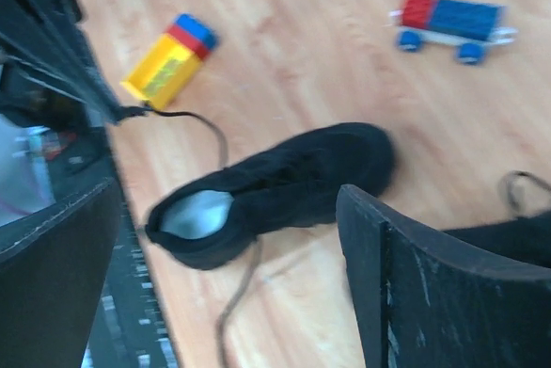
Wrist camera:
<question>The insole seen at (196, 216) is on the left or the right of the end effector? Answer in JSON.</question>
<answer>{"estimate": "left"}</answer>
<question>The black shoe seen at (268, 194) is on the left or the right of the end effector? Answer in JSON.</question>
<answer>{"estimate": "right"}</answer>
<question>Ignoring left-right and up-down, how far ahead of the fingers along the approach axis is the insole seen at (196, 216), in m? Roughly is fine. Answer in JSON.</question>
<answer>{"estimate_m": 0.14}</answer>
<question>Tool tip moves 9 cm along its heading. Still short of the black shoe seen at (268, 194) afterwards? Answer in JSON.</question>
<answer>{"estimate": true}</answer>
